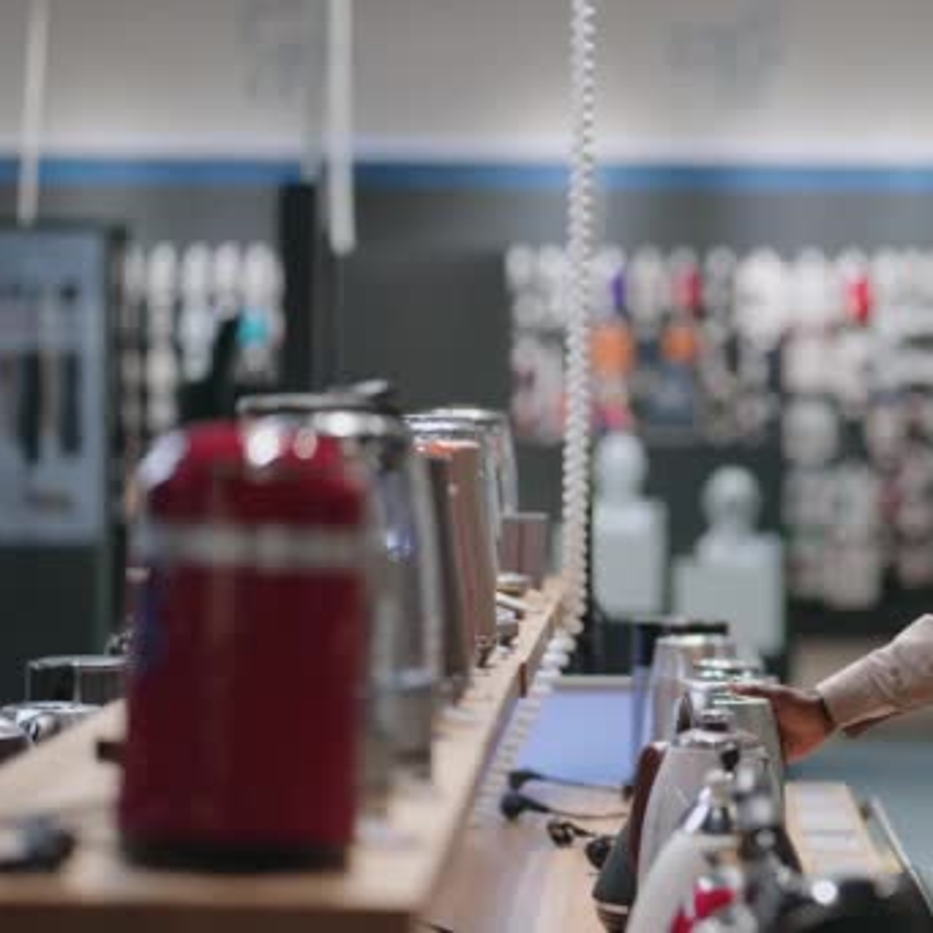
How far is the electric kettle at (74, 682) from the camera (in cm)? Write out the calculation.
Edges: (24, 677), (124, 680)
Physical size ≈ 13.4 cm
Size in pixels = sqrt((124 - 24)^2 + (680 - 677)^2) = 100 px
Focal length ≈ 2470 px
Distance = focal length * physical size / size in pixels = 2470 * 13.4 / 100 = 331.0 cm
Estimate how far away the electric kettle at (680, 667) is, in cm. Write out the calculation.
Edges: (730, 636), (646, 741)
Physical size ≈ 22.3 cm
Size in pixels = sqrt((730 - 646)^2 + (741 - 636)^2) = 134 px
Distance = focal length * physical size / size in pixels = 2470 * 22.3 / 134 = 411.1 cm
